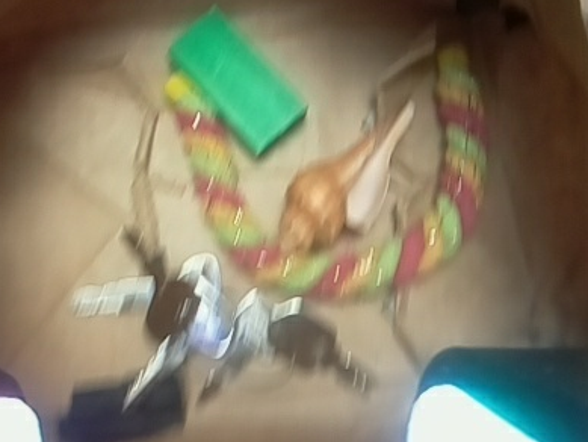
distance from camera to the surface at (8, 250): 20.2 centimeters.
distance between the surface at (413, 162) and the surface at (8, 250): 18.2 centimeters.
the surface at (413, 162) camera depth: 22.8 centimeters.
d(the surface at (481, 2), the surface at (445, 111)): 5.2 centimeters.
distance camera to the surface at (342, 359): 21.1 centimeters.
